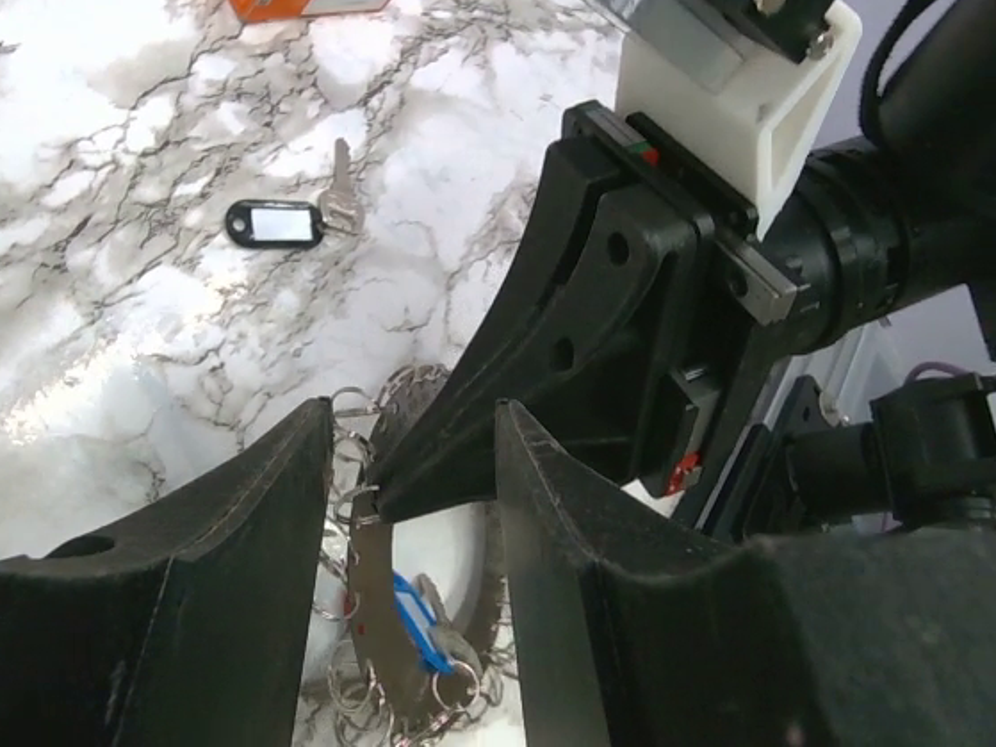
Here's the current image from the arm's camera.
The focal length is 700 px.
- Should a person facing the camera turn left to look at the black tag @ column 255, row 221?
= no
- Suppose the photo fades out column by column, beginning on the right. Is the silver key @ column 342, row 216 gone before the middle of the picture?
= no
